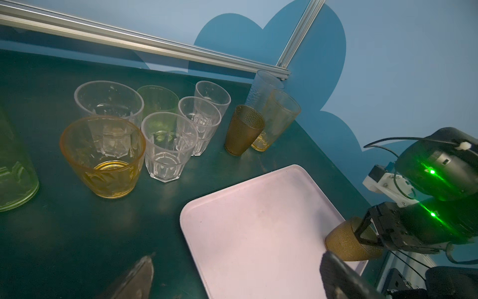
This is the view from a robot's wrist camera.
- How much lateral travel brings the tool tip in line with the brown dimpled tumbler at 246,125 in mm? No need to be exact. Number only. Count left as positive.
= -21
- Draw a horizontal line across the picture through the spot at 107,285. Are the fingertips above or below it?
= above
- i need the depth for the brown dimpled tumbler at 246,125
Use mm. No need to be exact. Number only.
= 342
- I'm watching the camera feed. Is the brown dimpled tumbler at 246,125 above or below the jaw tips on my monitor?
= above
